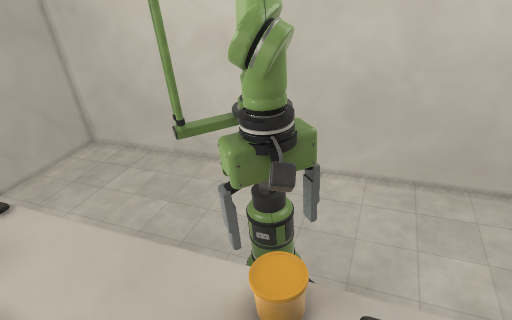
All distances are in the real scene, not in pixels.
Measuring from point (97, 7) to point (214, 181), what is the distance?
59.60 inches

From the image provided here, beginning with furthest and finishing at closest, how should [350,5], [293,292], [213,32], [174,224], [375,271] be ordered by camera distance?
[213,32] → [174,224] → [350,5] → [375,271] → [293,292]

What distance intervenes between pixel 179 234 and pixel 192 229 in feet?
0.257

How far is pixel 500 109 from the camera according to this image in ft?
5.490

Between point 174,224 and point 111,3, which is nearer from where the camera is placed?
point 174,224

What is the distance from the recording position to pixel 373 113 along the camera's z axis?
1932 millimetres

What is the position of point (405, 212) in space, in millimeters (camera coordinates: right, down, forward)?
(864, 303, 1839)

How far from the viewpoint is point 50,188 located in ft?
7.845

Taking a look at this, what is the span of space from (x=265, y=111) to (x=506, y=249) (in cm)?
178.5

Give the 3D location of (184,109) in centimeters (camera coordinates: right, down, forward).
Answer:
(-55.3, -39.1, 246.1)

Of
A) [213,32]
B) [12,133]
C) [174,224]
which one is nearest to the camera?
[174,224]

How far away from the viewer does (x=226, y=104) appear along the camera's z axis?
229.5cm

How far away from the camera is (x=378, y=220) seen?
5.907ft

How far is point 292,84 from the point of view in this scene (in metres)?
2.034

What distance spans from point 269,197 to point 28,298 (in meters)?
0.624

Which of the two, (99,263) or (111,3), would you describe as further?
(111,3)

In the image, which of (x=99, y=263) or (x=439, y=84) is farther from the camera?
(x=439, y=84)

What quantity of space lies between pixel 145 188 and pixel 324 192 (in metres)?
1.257

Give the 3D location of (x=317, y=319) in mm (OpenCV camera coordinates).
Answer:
(96, 248, 495)

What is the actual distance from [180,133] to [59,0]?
91.04 inches

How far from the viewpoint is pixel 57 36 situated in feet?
8.458

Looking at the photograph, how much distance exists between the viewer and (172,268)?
23.95 inches

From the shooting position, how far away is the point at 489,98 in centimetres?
166.7
